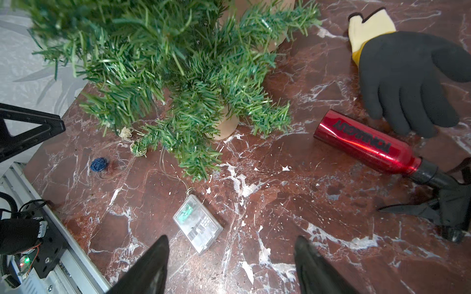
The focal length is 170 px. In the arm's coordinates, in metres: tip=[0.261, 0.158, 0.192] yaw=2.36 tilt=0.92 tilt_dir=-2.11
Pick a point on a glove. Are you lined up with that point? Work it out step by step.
Glove: at (396, 58)
Where the gripper would land if it went straight down: (266, 233)
Error right in the picture ≈ 0.225 m
Error up in the picture ≈ 0.235 m
Picture right, in the arm's axes = (cos(yaw), sin(yaw)) = (cos(2.36), sin(2.36)) = (-0.710, 0.704)
Picture up, in the arm's axes = (-sin(yaw), cos(yaw)) = (-0.704, -0.710)
Move = error right × picture right + error up × picture up = 0.225 × (-0.710, 0.704) + 0.235 × (-0.704, -0.710) = (-0.325, -0.008) m
Goal = tip + move = (0.261, 0.158) + (-0.325, -0.008) = (-0.064, 0.150) m
Distance to move = √((-0.325)² + (-0.008)²) = 0.325 m
Lined up (within 0.02 m)? 0.325 ≥ 0.02, so no
